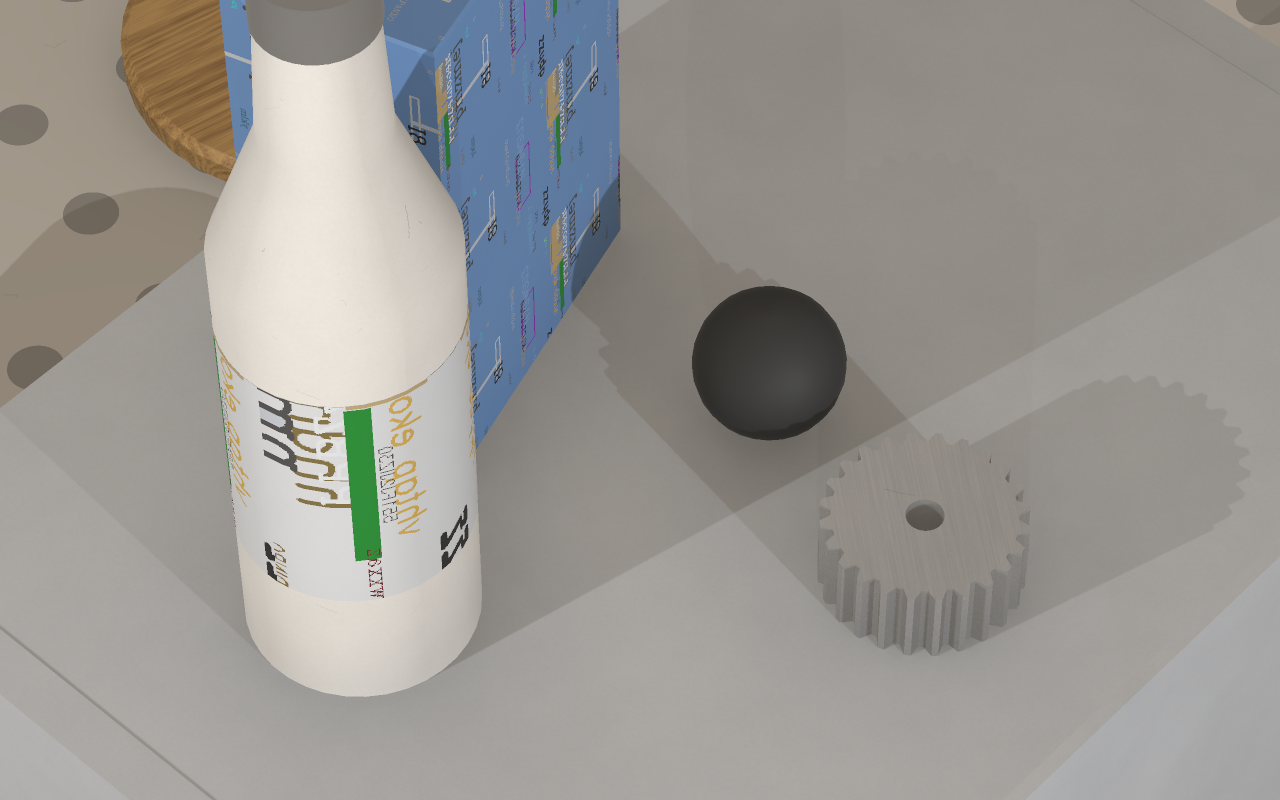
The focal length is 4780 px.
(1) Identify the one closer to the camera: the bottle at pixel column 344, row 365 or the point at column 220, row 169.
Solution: the bottle at pixel column 344, row 365
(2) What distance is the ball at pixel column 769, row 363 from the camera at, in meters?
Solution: 1.21 meters
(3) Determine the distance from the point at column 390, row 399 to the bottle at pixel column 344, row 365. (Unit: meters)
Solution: 0.02 meters
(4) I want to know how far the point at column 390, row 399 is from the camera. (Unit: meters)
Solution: 1.10 meters
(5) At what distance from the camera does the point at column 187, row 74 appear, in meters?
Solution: 1.69 meters
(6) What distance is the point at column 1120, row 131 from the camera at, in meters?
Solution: 1.30 meters
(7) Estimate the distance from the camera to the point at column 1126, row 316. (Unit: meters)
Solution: 1.26 meters
